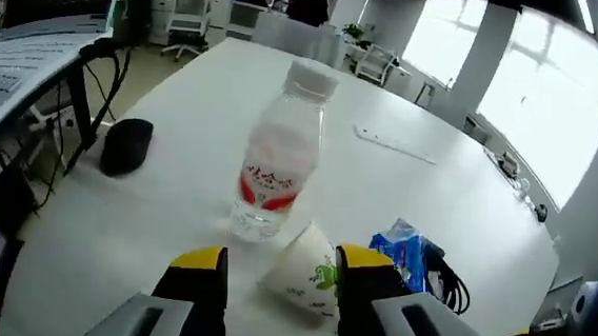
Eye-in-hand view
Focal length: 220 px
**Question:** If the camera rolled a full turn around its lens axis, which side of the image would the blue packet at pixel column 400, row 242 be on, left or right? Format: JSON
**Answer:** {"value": "right"}

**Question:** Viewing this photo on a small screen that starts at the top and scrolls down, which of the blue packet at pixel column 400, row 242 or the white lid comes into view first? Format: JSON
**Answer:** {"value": "the white lid"}

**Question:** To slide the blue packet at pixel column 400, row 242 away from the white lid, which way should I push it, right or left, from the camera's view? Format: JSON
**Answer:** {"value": "right"}

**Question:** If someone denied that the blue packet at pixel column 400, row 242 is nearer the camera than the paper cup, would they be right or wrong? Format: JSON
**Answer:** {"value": "right"}

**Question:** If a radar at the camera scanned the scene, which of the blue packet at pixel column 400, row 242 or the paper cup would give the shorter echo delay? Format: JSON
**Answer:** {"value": "the paper cup"}

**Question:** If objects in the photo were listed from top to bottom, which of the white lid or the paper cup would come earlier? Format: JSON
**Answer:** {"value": "the white lid"}

